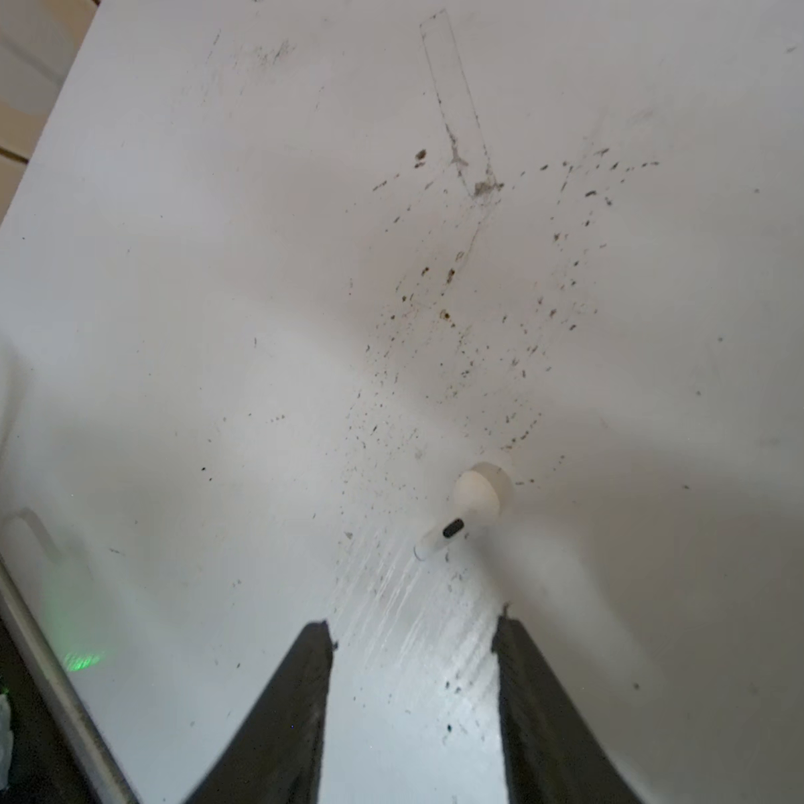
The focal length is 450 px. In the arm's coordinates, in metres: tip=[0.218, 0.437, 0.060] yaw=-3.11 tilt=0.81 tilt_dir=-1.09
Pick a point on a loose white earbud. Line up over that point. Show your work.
Loose white earbud: at (472, 505)
Spot straight below the gripper: (475, 602)
Error right in the picture ≈ 0.002 m
Error up in the picture ≈ 0.028 m
Picture right, in the arm's axes = (cos(yaw), sin(yaw)) = (cos(-3.11), sin(-3.11)) = (-1.000, -0.032)
Picture up, in the arm's axes = (-sin(yaw), cos(yaw)) = (0.032, -1.000)
Move = error right × picture right + error up × picture up = 0.002 × (-1.000, -0.032) + 0.028 × (0.032, -1.000) = (-0.001, -0.028) m
Goal = tip + move = (0.218, 0.437) + (-0.001, -0.028) = (0.217, 0.409) m
Length of the move = √((-0.001)² + (-0.028)²) = 0.028 m
Lined up before moving (within 0.02 m)? 0.028 ≥ 0.02, so no
